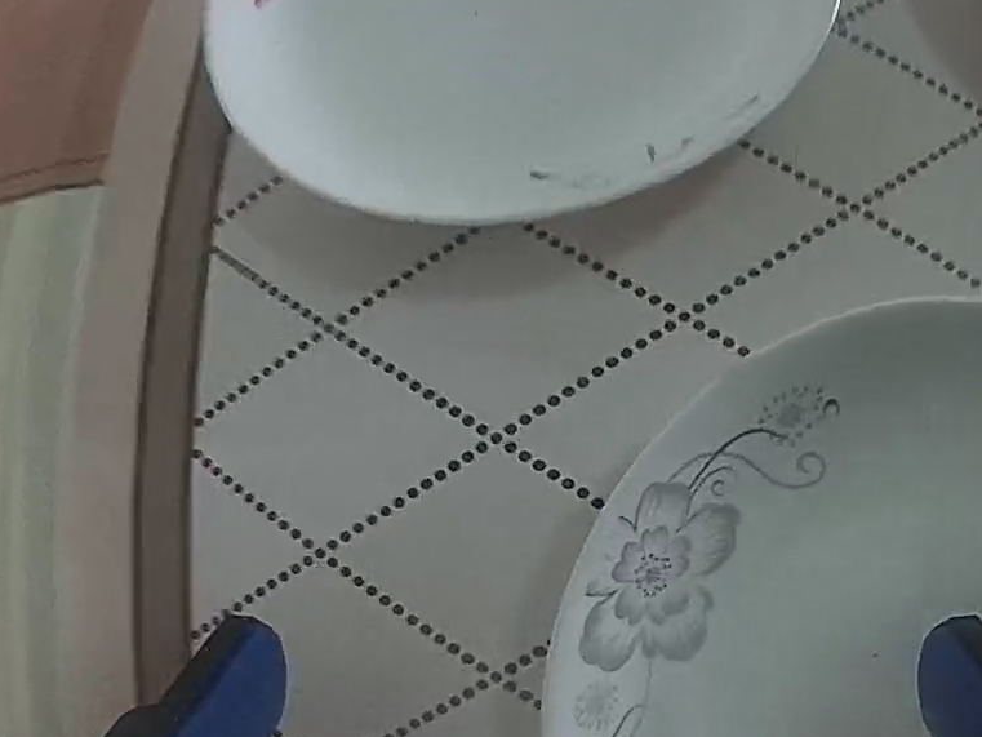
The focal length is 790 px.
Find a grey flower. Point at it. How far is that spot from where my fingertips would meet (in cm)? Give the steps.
Where the fingertips would meet: pixel (596, 598), depth ~ 13.1 cm
Grey flower: pixel (653, 595), depth ~ 20.2 cm
Ahead = object depth - fingertip depth = 20.2 - 13.1 = 7.1 cm
Right of the fingertips ~ 1.5 cm
Down from the fingertips ~ 1.8 cm
Distance = sqrt(ahead**2 + right**2 + down**2) = sqrt(7.1**2 + 1.5**2 + 1.8**2) = 7.5 cm
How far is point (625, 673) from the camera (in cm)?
19.8
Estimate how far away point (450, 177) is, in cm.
23.6
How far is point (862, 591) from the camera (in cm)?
21.0
